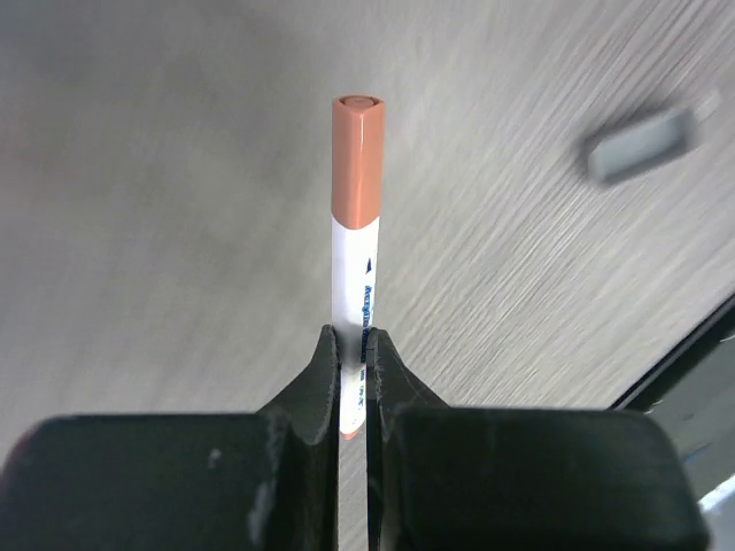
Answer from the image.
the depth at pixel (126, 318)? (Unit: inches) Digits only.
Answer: 8.2
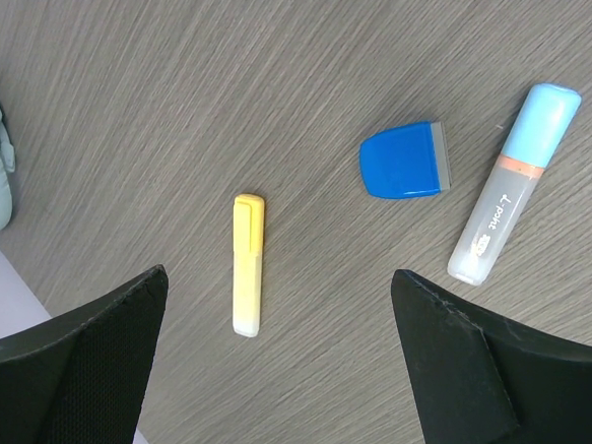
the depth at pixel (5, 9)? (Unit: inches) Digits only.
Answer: 14.7
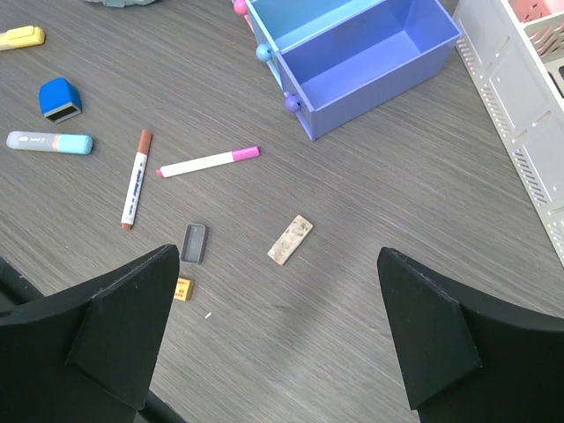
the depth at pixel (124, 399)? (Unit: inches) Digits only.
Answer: 3.9
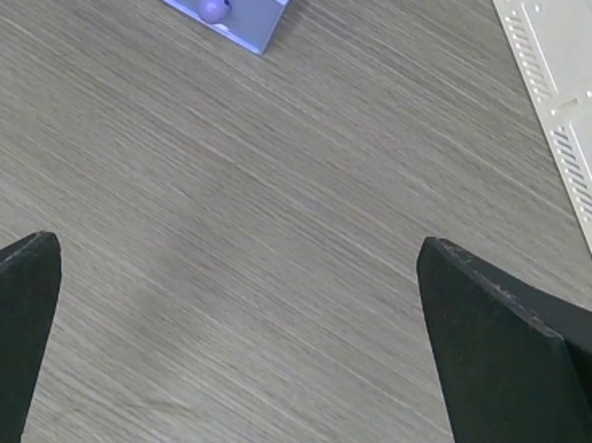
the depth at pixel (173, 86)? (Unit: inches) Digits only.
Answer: 14.9
